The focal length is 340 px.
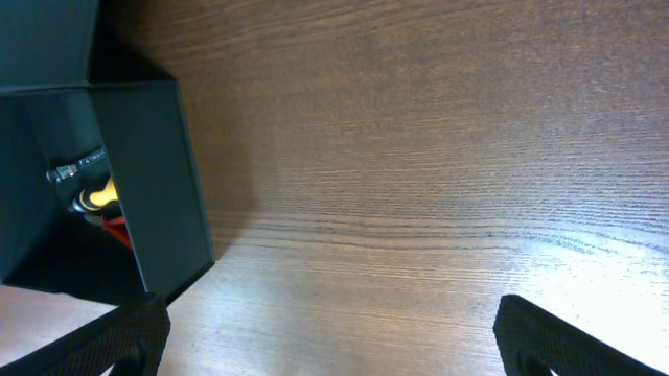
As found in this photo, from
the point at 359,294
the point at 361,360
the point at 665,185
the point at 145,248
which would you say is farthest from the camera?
the point at 361,360

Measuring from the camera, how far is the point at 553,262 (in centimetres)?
24.9

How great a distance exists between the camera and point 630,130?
20.7cm

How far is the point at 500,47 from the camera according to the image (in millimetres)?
213

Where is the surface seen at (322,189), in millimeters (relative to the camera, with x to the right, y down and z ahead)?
(-8, 2, 285)

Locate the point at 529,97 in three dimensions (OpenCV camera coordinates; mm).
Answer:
(128, -58, 218)

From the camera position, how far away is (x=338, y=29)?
0.24m

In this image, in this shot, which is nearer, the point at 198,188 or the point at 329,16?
the point at 329,16

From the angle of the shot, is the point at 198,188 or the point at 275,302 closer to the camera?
the point at 198,188

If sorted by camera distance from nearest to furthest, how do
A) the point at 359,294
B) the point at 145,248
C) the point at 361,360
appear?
the point at 145,248 < the point at 359,294 < the point at 361,360

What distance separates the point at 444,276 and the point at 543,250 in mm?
75

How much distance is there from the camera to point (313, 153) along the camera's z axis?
27.6cm

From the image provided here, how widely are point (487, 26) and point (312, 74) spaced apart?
0.12 metres

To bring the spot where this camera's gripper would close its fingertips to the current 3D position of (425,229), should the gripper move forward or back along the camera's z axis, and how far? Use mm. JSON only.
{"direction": "forward", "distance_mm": 175}

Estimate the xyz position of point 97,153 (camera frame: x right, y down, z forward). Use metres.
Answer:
(-0.235, -0.034, 0.338)

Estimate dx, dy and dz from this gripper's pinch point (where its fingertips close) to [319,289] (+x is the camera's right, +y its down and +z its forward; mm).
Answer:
(-11, 63, 226)

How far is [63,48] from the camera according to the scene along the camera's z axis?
0.23 meters

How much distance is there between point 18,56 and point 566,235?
0.41 m

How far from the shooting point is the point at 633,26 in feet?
0.63

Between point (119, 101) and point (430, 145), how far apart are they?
0.23 m

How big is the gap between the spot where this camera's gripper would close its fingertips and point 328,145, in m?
0.19

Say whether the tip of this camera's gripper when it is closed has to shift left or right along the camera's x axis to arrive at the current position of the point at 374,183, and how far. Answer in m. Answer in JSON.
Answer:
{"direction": "right", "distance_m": 0.034}

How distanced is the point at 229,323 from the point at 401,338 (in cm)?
18.9

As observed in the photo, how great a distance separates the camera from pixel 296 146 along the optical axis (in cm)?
27.8

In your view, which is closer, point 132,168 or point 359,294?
point 132,168

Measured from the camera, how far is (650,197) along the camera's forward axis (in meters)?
0.22

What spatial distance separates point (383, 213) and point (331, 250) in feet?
0.20
